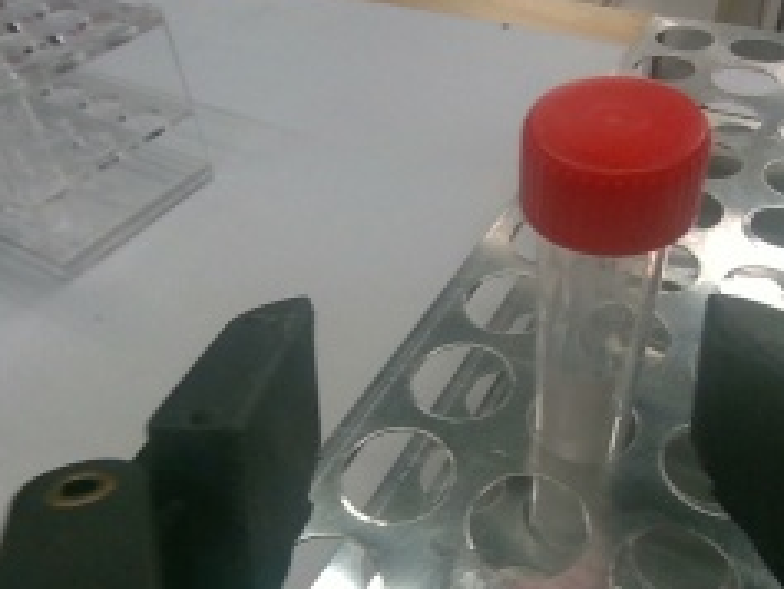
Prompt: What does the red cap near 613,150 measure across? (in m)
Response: Approximately 0.020 m.

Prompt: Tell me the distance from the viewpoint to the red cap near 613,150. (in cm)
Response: I'd say 7.6 cm.

